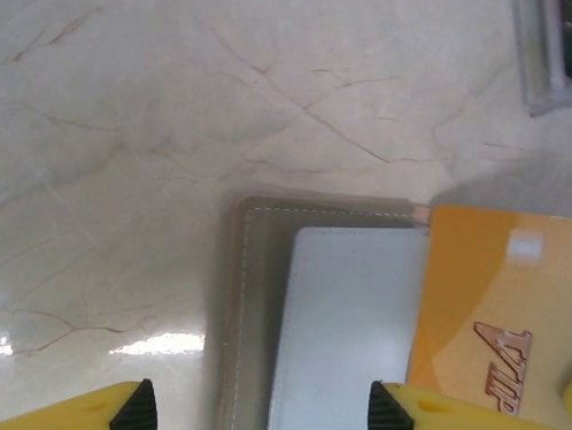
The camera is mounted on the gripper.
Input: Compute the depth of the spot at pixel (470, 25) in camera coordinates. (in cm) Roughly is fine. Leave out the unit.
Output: 14
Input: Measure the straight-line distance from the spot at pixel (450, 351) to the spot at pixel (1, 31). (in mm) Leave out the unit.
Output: 146
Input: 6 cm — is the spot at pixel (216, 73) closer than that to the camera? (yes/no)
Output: no
